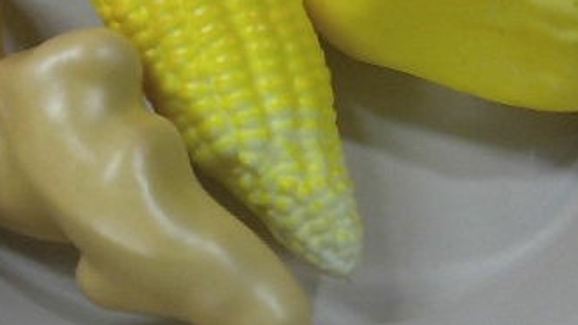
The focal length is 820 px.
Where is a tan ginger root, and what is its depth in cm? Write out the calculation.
Position in the image: (43, 137)
Edges: (11, 229), (136, 53)
Size in pixels = √((136 − 11)² + (229 − 53)²) = 216 px
Physical size ≈ 4.6 cm
Depth = focal length × physical size ÷ size in pixels = 820 × 4.6 ÷ 216 = 17.5 cm
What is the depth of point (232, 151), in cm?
17.2
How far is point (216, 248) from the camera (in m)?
0.155
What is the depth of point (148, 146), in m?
0.157
